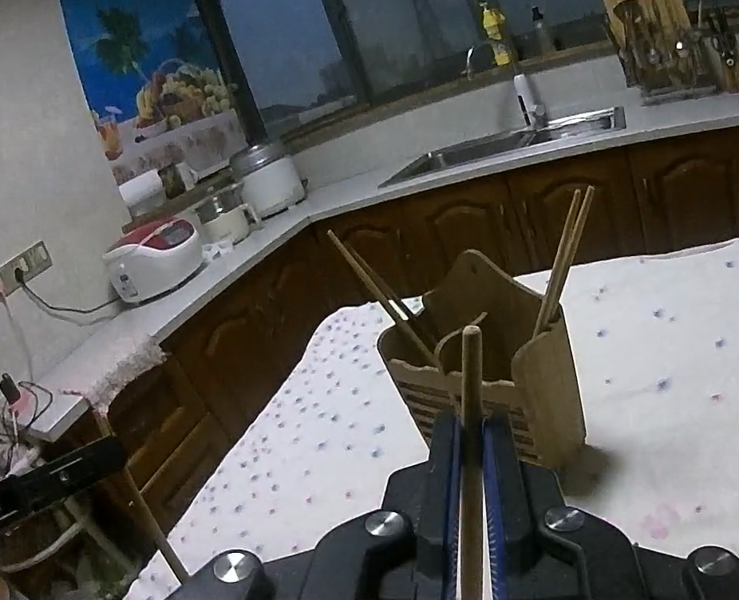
Depth reading at the spot at (105, 186)? A rough figure will do. -> The camera is 1.6 m from the spot at (105, 186).
Say which is more distant from the camera: the spot at (397, 436) or the spot at (263, 326). -> The spot at (263, 326), it's more distant.
Which lies at the greater depth: the spot at (83, 112) or the spot at (213, 159)? -> It's the spot at (213, 159).
Checking: how far is the spot at (107, 318) from my camera right now? A rough figure will do. -> Roughly 1.6 m.
From where this photo was taken, how far away is the spot at (393, 253)? A rough figure will do. -> Approximately 1.6 m.
